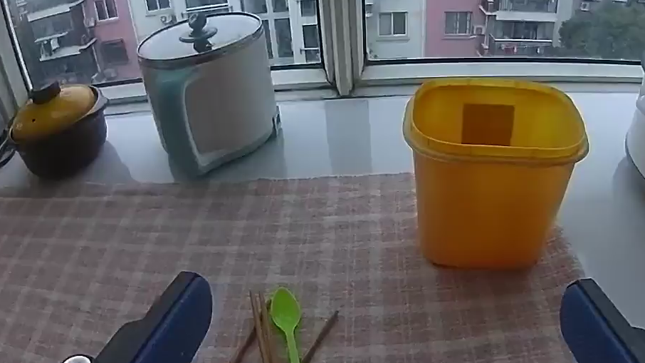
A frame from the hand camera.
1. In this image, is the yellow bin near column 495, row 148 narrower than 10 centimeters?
no
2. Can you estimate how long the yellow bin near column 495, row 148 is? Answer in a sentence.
I'd say 17.3 centimeters.
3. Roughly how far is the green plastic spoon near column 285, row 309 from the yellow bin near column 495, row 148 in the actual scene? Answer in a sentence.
The distance is about 21.5 centimeters.
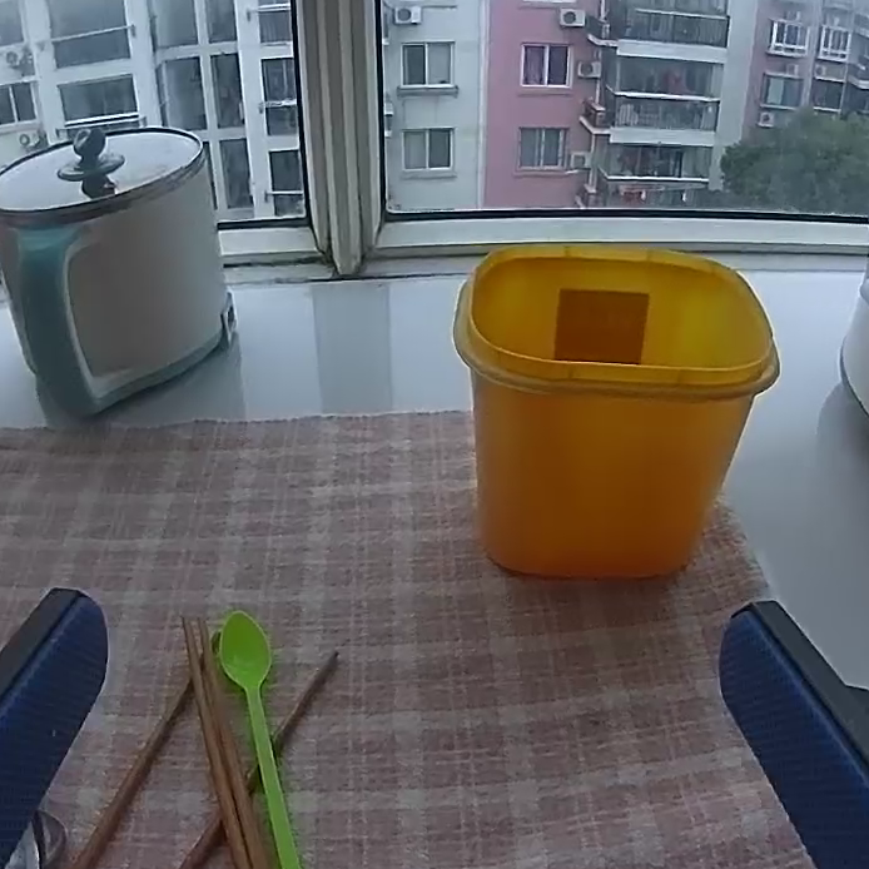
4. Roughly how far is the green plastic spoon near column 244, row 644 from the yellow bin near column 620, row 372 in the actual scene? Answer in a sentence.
The distance is about 21.5 centimeters.
